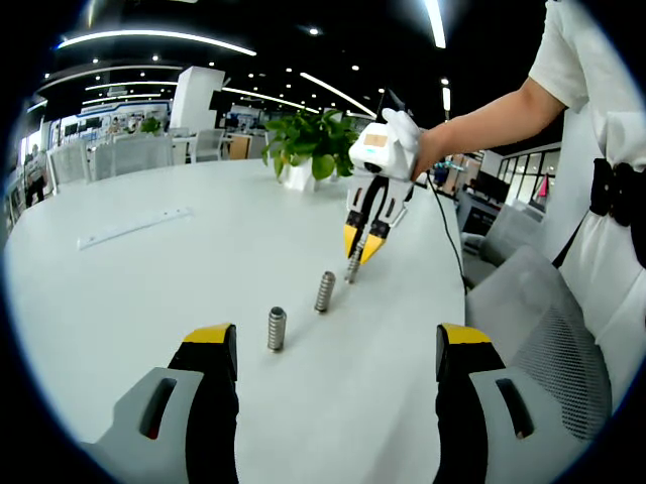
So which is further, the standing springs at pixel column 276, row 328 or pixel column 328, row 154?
Pixel column 328, row 154

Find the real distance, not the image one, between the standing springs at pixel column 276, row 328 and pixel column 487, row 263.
About 174.0 centimeters

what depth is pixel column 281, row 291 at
About 27.4 centimeters

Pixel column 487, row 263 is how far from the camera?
About 135.2 centimeters

